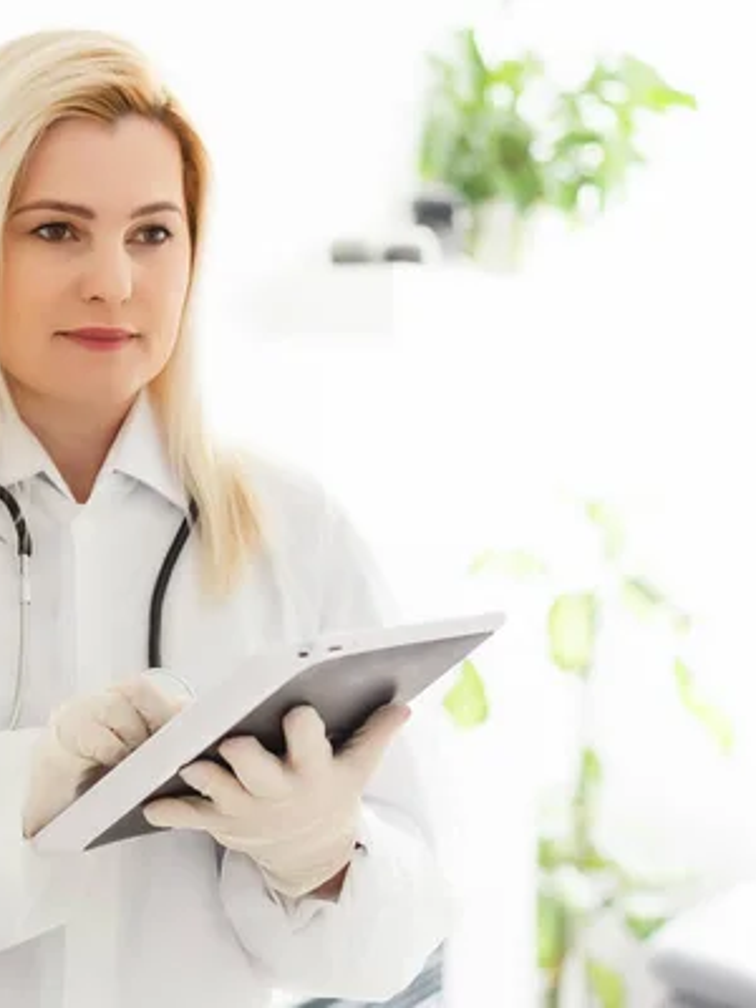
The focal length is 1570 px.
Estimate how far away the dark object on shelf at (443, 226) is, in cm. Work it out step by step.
Opposite edges: (415, 197), (472, 254)
Actual span ≈ 14.1 cm
Span in the image = √((472 - 415)² + (254 - 197)²) = 81 px
Depth = focal length · actual span / span in the image = 1570 · 14.1 / 81 = 273.3 cm
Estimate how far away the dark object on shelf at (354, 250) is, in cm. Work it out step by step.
Opposite edges: (329, 252), (379, 252)
Actual span ≈ 7.5 cm
Span in the image = 379 - 329 = 50 px
Depth = focal length · actual span / span in the image = 1570 · 7.5 / 50 = 235.5 cm
